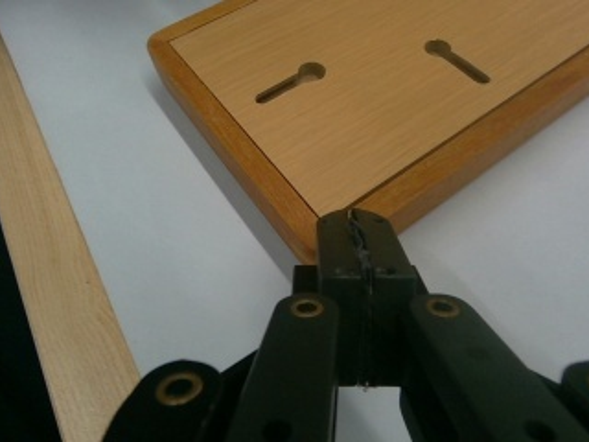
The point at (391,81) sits 14 cm from the camera.
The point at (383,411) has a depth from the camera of 11 cm.
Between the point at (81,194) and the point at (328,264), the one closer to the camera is the point at (328,264).
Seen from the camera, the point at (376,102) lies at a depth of 13 cm.
